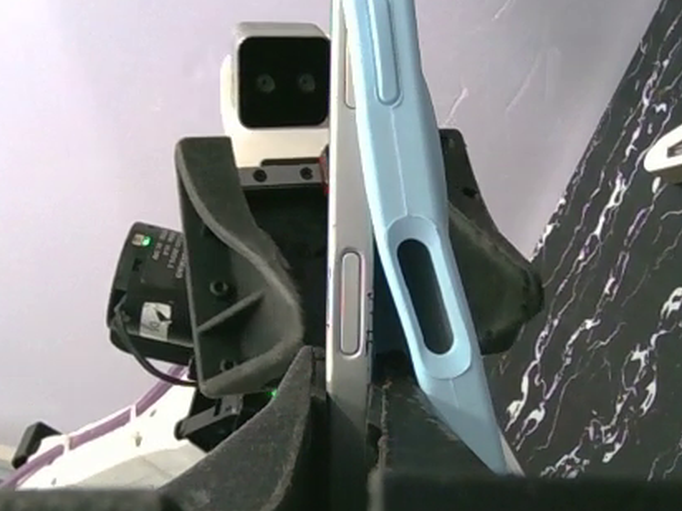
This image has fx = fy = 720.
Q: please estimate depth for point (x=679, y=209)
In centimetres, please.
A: 56.1 centimetres
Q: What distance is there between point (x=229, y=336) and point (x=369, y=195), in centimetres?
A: 15.7 centimetres
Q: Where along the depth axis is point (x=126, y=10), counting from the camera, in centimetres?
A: 68.7 centimetres
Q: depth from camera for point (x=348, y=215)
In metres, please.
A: 0.119 metres
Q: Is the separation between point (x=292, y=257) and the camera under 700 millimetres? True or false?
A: True
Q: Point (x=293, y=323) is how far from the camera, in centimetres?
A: 20.9 centimetres
